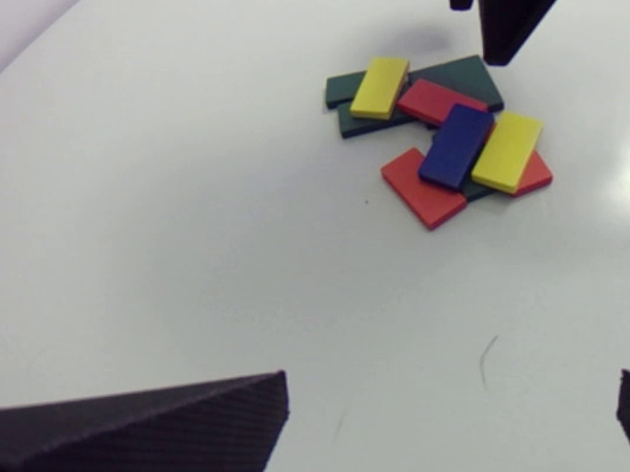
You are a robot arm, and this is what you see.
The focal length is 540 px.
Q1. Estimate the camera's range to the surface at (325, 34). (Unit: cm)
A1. Somewhere near 33.8cm.

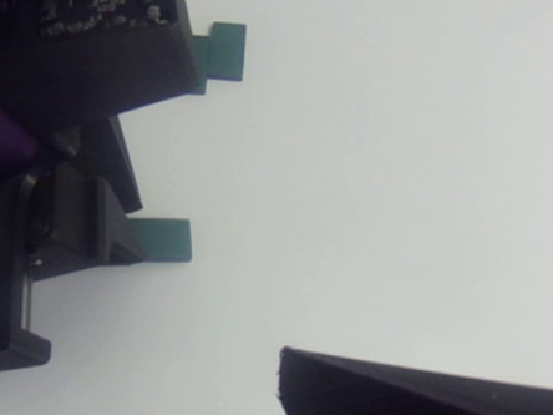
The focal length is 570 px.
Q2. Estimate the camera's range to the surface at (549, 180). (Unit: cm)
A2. Somewhere near 33.1cm.

